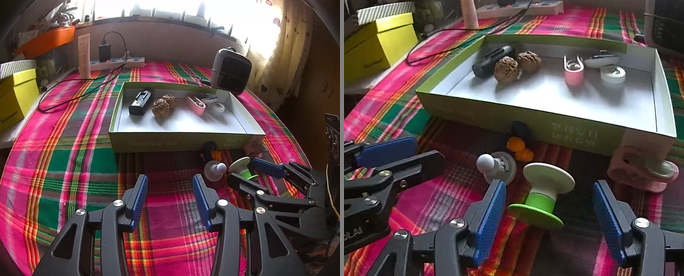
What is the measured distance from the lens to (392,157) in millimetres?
149

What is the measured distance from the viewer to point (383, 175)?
0.307 feet

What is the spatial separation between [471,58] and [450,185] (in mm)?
184

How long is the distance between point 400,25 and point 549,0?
0.40m

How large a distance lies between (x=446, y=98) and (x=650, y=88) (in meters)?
0.21

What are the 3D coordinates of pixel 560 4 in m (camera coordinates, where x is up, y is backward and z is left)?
(0.336, -0.412, -0.103)

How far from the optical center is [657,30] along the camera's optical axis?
0.664 feet

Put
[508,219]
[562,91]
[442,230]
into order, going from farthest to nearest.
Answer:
[562,91] → [508,219] → [442,230]

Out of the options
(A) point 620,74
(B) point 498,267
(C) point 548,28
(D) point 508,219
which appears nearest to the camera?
(B) point 498,267

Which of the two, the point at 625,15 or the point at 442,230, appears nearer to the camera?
the point at 442,230

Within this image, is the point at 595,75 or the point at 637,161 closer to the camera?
the point at 637,161

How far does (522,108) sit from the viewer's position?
0.14 meters

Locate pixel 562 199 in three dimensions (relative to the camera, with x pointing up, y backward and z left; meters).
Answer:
(-0.042, -0.130, -0.032)

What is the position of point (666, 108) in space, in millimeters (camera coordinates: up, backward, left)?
(24, -126, -121)

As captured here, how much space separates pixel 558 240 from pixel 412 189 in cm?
12.9

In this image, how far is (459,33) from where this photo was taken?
0.43 meters

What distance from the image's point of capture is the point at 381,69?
1.337 ft

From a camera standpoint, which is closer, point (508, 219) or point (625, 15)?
point (508, 219)

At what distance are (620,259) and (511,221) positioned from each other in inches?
3.19

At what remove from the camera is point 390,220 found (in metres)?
0.14

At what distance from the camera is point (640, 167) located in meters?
0.11

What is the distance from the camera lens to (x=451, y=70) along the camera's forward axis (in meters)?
0.24

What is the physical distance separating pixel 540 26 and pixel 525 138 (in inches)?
11.79
